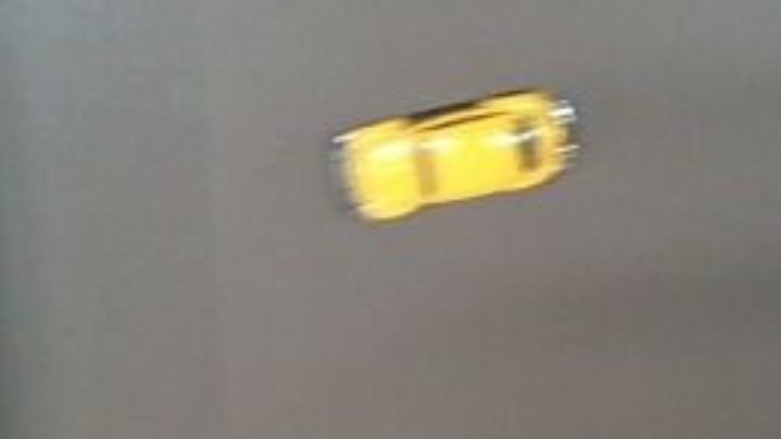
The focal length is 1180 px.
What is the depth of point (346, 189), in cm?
60.5
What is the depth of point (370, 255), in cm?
61.4
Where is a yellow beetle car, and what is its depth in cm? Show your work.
Location: (516, 140)
Edge pixels: (338, 180), (577, 126)
Size in pixels = √((577 - 338)² + (180 - 126)²) = 245 px
Real size ≈ 12.4 cm
Depth = focal length · real size / size in pixels = 1180 · 12.4 / 245 = 59.7 cm
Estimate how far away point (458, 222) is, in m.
0.61
